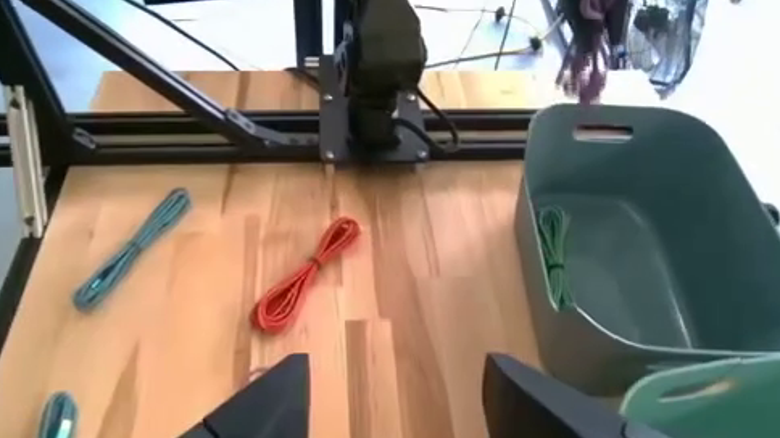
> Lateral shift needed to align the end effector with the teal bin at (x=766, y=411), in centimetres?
Right: 30.5 cm.
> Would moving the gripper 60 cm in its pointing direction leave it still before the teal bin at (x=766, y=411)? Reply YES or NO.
NO.
